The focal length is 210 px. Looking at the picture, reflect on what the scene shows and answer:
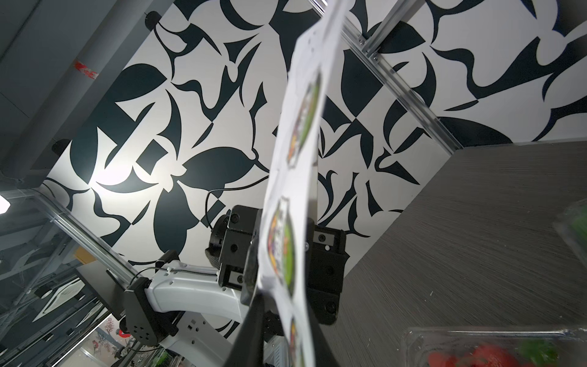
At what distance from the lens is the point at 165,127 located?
0.650m

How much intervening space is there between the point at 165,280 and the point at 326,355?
320 millimetres

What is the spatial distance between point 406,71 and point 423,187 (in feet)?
1.149

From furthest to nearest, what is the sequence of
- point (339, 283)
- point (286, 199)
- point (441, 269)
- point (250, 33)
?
point (250, 33)
point (441, 269)
point (339, 283)
point (286, 199)

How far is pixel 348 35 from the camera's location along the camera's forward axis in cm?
62.4

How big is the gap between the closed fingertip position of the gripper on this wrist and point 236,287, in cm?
9.2

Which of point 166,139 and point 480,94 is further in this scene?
point 166,139

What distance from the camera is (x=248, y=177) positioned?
67.8 centimetres

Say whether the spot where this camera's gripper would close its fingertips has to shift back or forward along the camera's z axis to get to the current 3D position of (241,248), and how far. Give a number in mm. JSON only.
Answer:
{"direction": "forward", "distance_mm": 71}

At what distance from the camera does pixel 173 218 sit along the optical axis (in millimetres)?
683

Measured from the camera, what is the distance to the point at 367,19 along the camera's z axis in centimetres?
55.6

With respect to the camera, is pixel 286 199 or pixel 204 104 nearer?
pixel 286 199

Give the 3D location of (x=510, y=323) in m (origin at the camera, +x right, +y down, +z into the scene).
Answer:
(0.317, 0.179, 0.285)

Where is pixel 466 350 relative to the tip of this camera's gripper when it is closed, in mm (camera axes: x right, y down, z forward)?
(233, 145, 165)

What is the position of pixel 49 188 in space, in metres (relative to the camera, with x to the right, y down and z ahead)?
(-0.759, 0.010, 0.664)

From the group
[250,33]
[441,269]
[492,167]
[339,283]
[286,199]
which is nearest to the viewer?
[286,199]

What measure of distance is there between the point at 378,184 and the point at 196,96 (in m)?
0.651

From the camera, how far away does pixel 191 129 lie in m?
0.654

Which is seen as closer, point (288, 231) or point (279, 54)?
point (288, 231)

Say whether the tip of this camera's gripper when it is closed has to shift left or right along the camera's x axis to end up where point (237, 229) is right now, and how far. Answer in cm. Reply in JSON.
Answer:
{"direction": "left", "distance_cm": 3.8}

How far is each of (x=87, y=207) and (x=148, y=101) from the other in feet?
1.255

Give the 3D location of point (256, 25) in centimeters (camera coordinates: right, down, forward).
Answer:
(-8.2, -45.7, 62.9)

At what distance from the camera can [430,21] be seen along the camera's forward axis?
1.462 ft

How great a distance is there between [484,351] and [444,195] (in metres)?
0.382

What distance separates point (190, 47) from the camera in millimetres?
629

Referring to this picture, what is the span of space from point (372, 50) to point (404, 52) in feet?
0.274

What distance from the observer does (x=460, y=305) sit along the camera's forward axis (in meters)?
0.347
